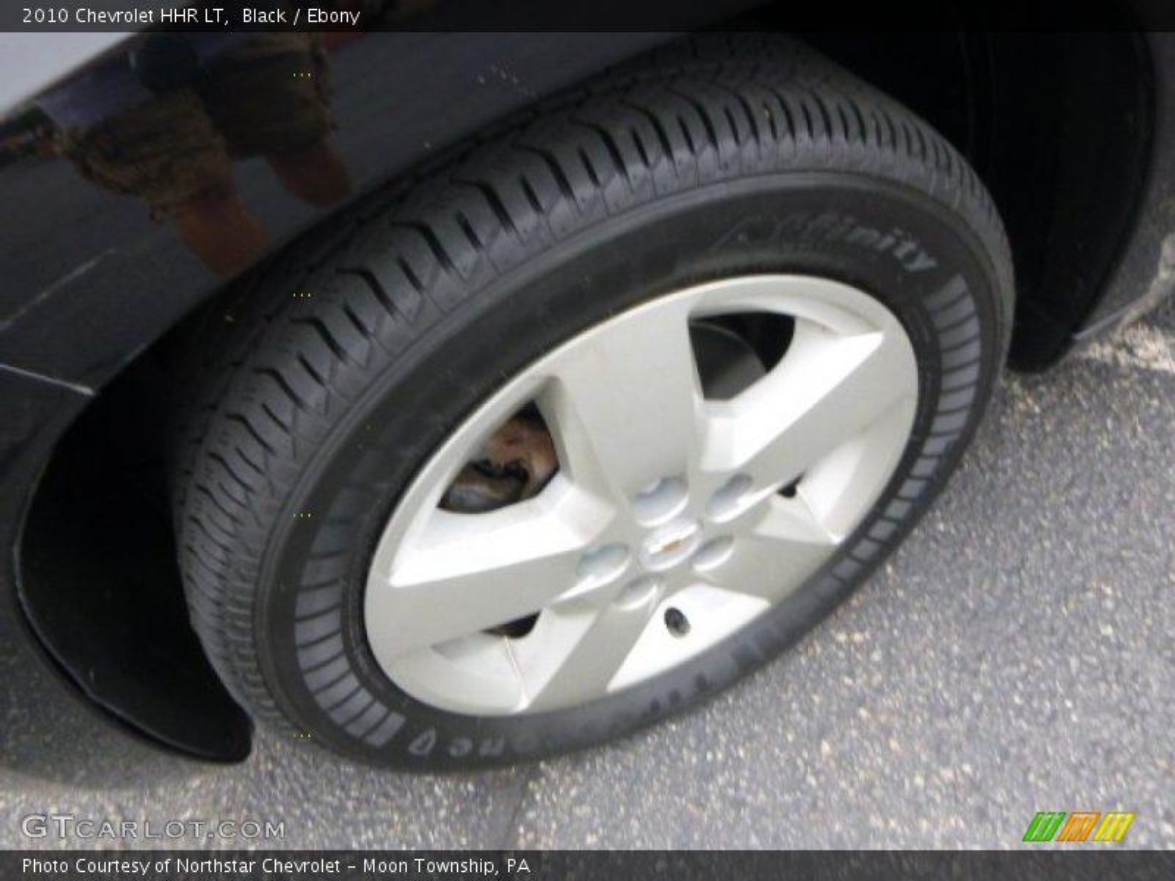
> How far from the camera would you say the tire at (514, 303) is?
104.3 cm
> Tell me the distance from the viewpoint to the tire sidewall at (542, 320).
105.8 cm
> What distance is the silver alloy wheel at (642, 499) from the camera at?
122.4 cm
> Determine whether the black plastic wheel liner at (121, 599) is located at a distance greater than 200 cm from the camera. Yes or no?
no
